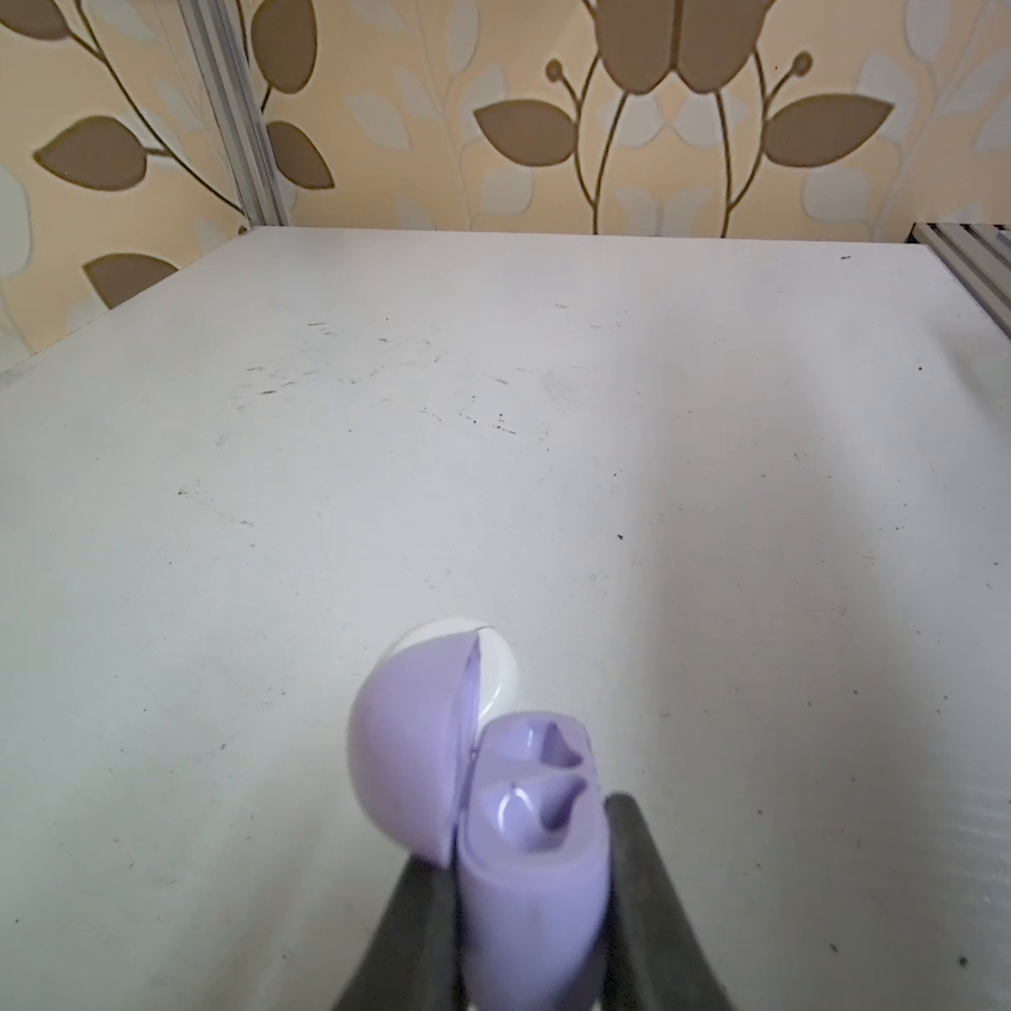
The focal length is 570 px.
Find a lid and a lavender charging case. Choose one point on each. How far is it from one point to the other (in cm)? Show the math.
Lid: at (411, 728), depth ≈ 7.9 cm
Lavender charging case: at (495, 809), depth ≈ 7.9 cm
Offset in the image plane ≈ 1.6 cm
Depth offset = 7.9 − 7.9 = 0.0 cm
Total distance = √(offset in the image plane² + depth offset²) = √(1.6² + 0.0²) = 1.6 cm
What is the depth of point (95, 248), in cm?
50.6
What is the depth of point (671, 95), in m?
0.56
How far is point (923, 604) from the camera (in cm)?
23.0
